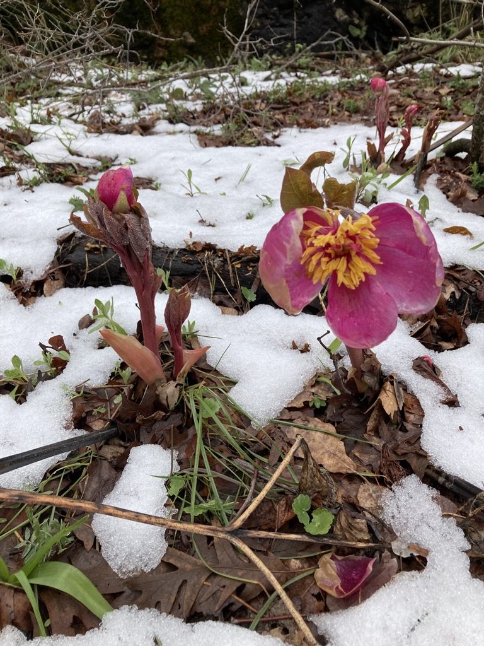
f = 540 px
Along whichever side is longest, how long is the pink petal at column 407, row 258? About 2.5 inches
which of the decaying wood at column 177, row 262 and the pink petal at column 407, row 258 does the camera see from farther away The decaying wood
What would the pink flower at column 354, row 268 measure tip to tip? About 3.9 inches
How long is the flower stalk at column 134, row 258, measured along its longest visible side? About 4.6 inches
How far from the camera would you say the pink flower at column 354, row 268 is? About 11.3 inches
